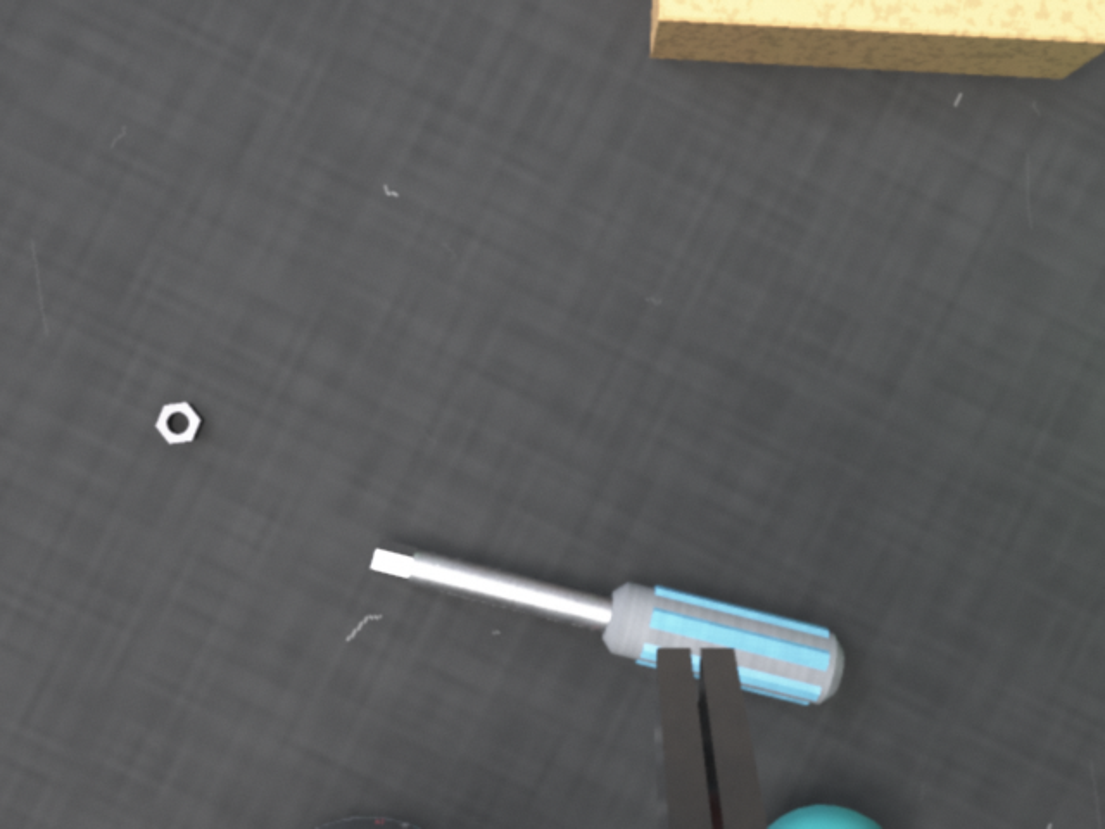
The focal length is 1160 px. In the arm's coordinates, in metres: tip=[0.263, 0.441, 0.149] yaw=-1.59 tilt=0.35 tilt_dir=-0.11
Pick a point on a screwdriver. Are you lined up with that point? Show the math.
Screwdriver: pixel (643, 620)
Where the gripper would land: (623, 530)
Offset right in the image ~ 0.004 m
Offset up in the image ~ -0.021 m
Image right, in the arm's axes = (cos(yaw), sin(yaw)) = (cos(-1.59), sin(-1.59)) = (-0.019, -1.000)
Image up, in the arm's axes = (-sin(yaw), cos(yaw)) = (1.000, -0.019)
Move = offset right * image right + offset up * image up = 0.004 * (-0.019, -1.000) + (-0.021) * (1.000, -0.019) = (-0.021, -0.004) m
Goal = tip + move = (0.263, 0.441) + (-0.021, -0.004) = (0.242, 0.437) m
Length of the move = sqrt((-0.021)**2 + (-0.004)**2) = 0.021 m
Lined up (within 0.02 m)? 0.021 >= 0.02, so no
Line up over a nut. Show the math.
Nut: pixel (168, 422)
Where the gripper would land: (623, 530)
Offset right in the image ~ -0.120 m
Offset up in the image ~ 0.028 m
Image right, in the arm's axes = (cos(yaw), sin(yaw)) = (cos(-1.59), sin(-1.59)) = (-0.019, -1.000)
Image up, in the arm's axes = (-sin(yaw), cos(yaw)) = (1.000, -0.019)
Move = offset right * image right + offset up * image up = -0.120 * (-0.019, -1.000) + 0.028 * (1.000, -0.019) = (0.030, 0.119) m
Goal = tip + move = (0.263, 0.441) + (0.030, 0.119) = (0.293, 0.560) m
Length of the move = sqrt(0.030**2 + 0.119**2) = 0.123 m
Lined up before the move (within 0.02 m)? 0.123 >= 0.02, so no
